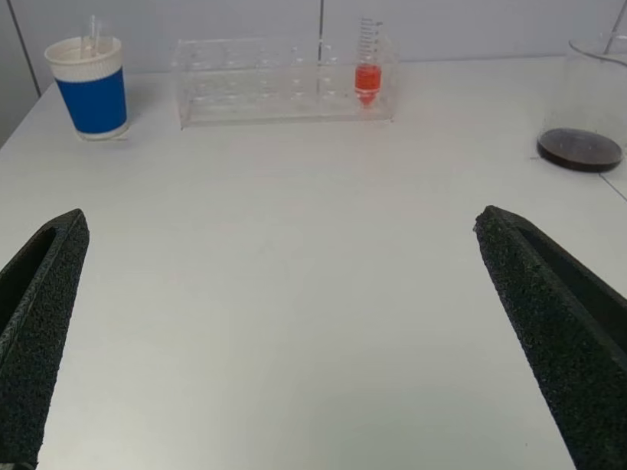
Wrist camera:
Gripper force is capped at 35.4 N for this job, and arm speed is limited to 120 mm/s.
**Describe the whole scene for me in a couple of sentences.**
Two dark, rough-textured gripper fingers are open over a white table that is mostly empty in the middle. Along the back are a blue and white cup, a clear rack with one tube of red contents, and a clear container with a dark bottom at the right.

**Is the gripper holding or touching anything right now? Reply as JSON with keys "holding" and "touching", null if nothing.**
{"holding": null, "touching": null}

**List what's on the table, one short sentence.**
There's a white and blue cup with clear sticks or tubes in it, a clear rack holding a tube with red contents, and a clear container with a dark bottom.

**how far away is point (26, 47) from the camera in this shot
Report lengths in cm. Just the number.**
63.9

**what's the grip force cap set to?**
35.4 N

